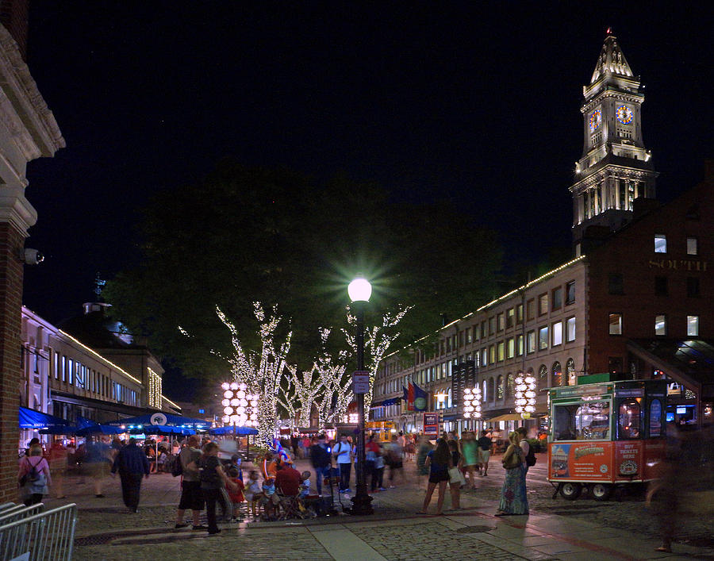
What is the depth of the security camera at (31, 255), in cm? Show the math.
Endpoints: (21, 257), (44, 257)
Actual span ≈ 32.2 cm
Span in the image = 44 − 21 = 23 px
Focal length ≈ 790 px
Distance = focal length × actual span ÷ span in the image = 790 × 32.2 ÷ 23 = 1106.0 cm
